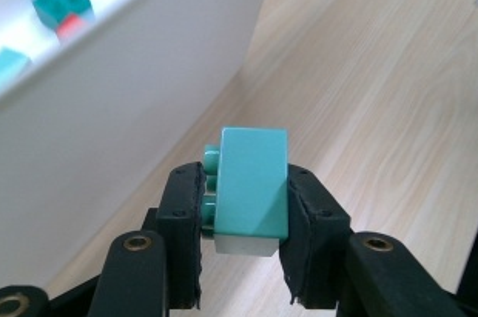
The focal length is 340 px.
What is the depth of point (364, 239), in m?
0.070
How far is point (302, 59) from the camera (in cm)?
28.5
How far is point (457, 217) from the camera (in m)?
0.240
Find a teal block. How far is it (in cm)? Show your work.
Pixel: (245, 163)
Edges: (245, 128), (245, 253)
Span in the image = 253 - 128 = 125 px
Actual span ~ 3.8 cm
Distance from the camera = focal length * actual span / span in the image = 340 * 3.8 / 125 = 10.3 cm
